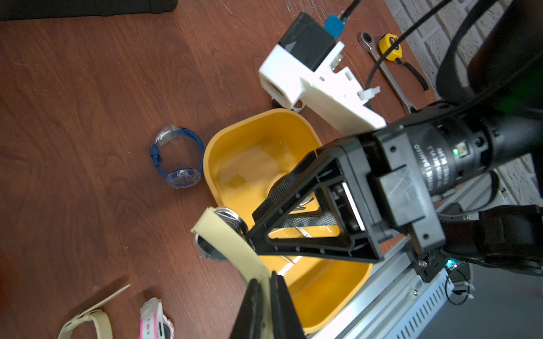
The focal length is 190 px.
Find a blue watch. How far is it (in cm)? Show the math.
Location: (183, 178)
Endpoints: (163, 129), (197, 183)
Span in pixels = sqrt((197 - 163)^2 + (183 - 129)^2) = 64 px
Physical span: about 8.2 cm
Distance from the camera = focal length * physical span / span in pixels = 190 * 8.2 / 64 = 24.3 cm
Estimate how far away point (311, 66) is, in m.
0.134
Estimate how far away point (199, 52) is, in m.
0.320
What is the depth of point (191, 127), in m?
0.285
